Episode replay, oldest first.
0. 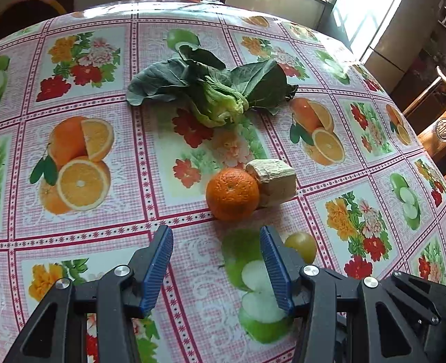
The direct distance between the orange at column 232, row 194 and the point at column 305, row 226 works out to 7.8 centimeters.
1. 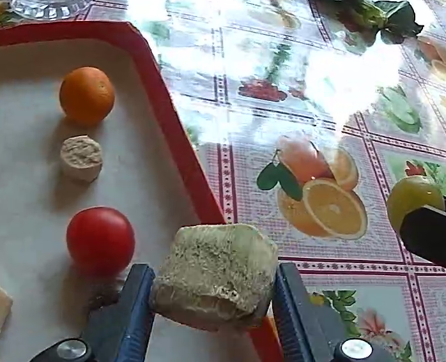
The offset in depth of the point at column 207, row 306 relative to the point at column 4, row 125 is -11.4 centimeters.
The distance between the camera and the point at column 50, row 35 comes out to 24.8 centimeters.
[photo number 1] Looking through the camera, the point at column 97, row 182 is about 21.1 centimeters away.
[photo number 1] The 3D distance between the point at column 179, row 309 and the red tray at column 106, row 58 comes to 22.0 centimeters.
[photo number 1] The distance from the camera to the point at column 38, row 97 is 23.3 centimeters.
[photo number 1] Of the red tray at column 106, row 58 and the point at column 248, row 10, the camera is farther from the point at column 248, row 10.
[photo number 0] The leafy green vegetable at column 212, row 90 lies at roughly 16.6 centimeters from the camera.
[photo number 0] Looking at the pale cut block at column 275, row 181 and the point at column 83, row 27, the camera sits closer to the pale cut block at column 275, row 181.
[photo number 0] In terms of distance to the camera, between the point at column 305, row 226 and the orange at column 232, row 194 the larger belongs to the point at column 305, row 226.
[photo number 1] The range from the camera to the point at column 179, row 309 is 10.1 centimeters.
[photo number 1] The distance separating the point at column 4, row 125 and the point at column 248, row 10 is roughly 28.3 centimeters.
